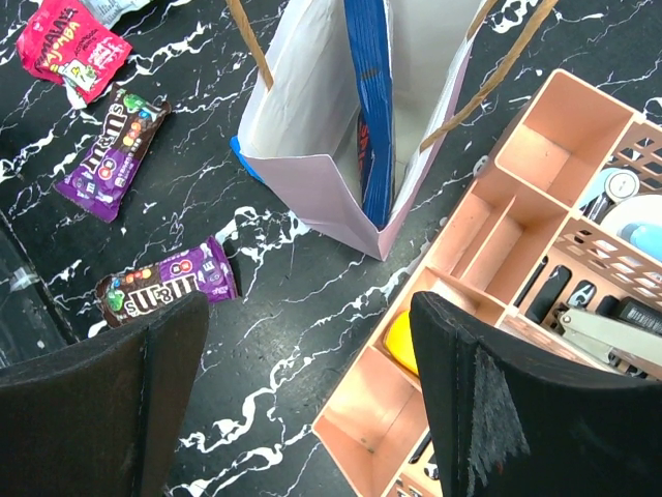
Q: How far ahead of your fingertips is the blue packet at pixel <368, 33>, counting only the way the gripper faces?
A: About 13.6 centimetres
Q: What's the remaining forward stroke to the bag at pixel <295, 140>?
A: About 12.4 centimetres
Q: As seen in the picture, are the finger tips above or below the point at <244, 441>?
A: Above
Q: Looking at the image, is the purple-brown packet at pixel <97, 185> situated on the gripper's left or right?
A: Left
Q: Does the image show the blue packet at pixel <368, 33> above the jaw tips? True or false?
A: True
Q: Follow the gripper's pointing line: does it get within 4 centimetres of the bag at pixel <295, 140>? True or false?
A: True
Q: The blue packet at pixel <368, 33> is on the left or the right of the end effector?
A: Right
